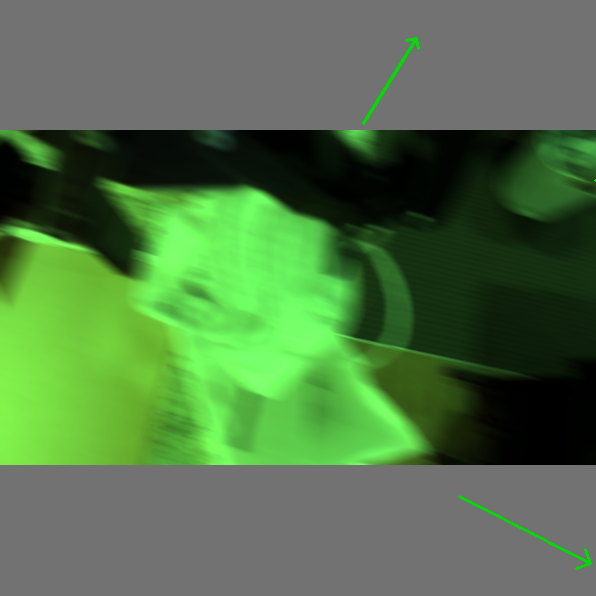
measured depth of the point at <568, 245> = 168.2 centimetres.
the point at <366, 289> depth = 152.2 centimetres.
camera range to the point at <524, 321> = 157.2 centimetres.
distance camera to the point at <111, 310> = 56.6 centimetres.
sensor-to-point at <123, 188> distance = 50.8 centimetres.
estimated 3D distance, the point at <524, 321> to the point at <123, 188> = 171.1 centimetres.
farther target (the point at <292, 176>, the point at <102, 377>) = The point at <102, 377>.
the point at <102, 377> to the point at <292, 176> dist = 57.1 centimetres.
